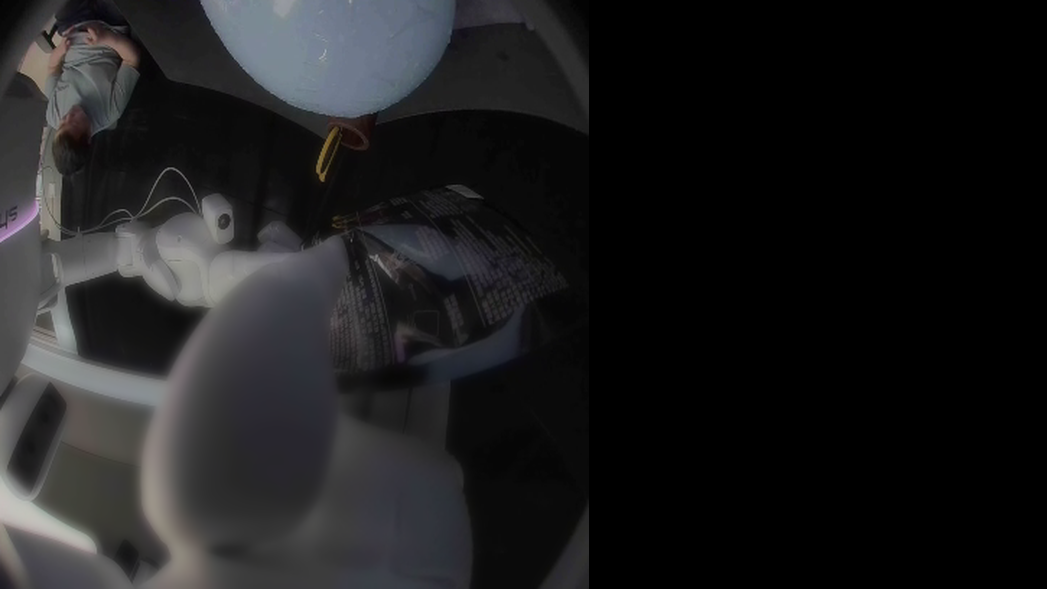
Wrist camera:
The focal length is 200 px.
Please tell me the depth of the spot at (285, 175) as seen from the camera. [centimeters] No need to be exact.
approximately 108 centimetres
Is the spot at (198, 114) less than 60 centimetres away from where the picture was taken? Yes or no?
no
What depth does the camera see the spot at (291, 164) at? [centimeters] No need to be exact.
approximately 106 centimetres
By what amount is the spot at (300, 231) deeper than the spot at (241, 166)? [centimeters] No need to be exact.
approximately 21 centimetres
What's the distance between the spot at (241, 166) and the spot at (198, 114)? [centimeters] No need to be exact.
approximately 36 centimetres
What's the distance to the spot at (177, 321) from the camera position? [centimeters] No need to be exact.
approximately 125 centimetres
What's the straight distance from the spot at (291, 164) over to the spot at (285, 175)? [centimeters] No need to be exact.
approximately 6 centimetres
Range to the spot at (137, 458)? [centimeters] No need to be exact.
approximately 86 centimetres
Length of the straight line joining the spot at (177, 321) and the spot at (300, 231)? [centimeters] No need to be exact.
approximately 99 centimetres
